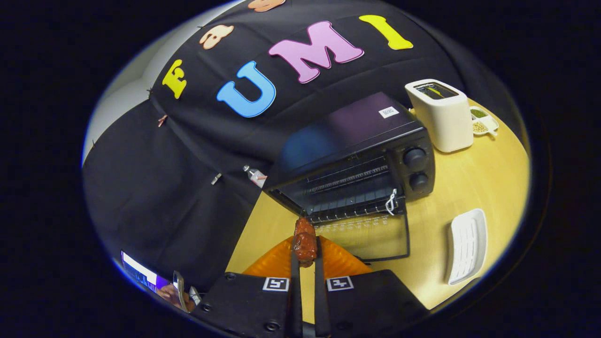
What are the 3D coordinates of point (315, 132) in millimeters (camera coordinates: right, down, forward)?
(26, -119, 358)

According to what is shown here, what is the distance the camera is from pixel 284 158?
36.8cm

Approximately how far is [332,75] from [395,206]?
2.132 ft

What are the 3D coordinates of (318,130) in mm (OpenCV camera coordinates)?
(32, -126, 357)

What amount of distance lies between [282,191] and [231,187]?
32.95 inches

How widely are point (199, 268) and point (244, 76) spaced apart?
1330 millimetres

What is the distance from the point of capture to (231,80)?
599 millimetres

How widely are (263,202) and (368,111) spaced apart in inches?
25.83

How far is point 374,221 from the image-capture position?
1.004 ft

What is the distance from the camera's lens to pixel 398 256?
20.9cm

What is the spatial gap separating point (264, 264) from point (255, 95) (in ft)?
2.730

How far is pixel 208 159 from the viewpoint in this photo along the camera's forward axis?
954mm

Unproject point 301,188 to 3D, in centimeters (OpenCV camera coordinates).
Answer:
(-0.9, 3.9, 42.4)

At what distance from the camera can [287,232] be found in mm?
468

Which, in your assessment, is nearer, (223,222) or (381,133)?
(381,133)

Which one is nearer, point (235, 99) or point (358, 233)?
point (358, 233)

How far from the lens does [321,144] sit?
294mm

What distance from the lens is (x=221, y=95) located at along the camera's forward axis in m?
0.670

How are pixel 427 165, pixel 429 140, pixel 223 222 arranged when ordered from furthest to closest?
pixel 223 222, pixel 427 165, pixel 429 140

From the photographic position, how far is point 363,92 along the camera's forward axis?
22.33 inches

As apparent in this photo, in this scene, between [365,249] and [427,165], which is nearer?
[427,165]

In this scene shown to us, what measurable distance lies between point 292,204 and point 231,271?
20.43 inches

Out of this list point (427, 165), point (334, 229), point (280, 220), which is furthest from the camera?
point (280, 220)
